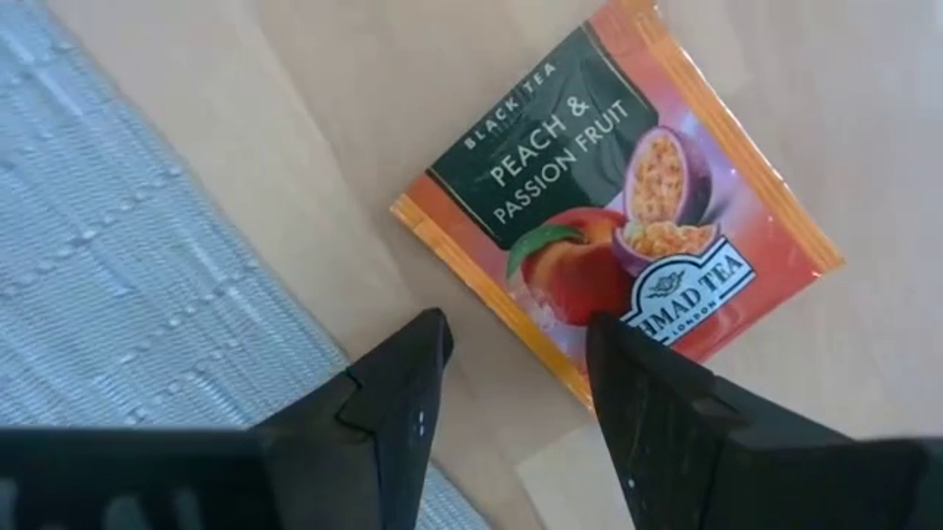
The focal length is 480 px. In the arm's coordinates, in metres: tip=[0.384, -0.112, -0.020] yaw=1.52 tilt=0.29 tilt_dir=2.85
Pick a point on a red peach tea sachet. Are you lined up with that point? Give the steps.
Red peach tea sachet: pixel (607, 203)
Going straight down, the gripper lands at: (518, 344)
Error right in the picture ≈ 0.015 m
Error up in the picture ≈ 0.031 m
Picture right, in the arm's axes = (cos(yaw), sin(yaw)) = (cos(1.52), sin(1.52)) = (0.051, 0.999)
Picture up, in the arm's axes = (-sin(yaw), cos(yaw)) = (-0.999, 0.051)
Move = error right × picture right + error up × picture up = 0.015 × (0.051, 0.999) + 0.031 × (-0.999, 0.051) = (-0.030, 0.017) m
Goal = tip + move = (0.384, -0.112) + (-0.030, 0.017) = (0.354, -0.095) m
Distance to move = √((-0.030)² + 0.017²) = 0.034 m
Lined up (within 0.02 m)? 0.034 ≥ 0.02, so no
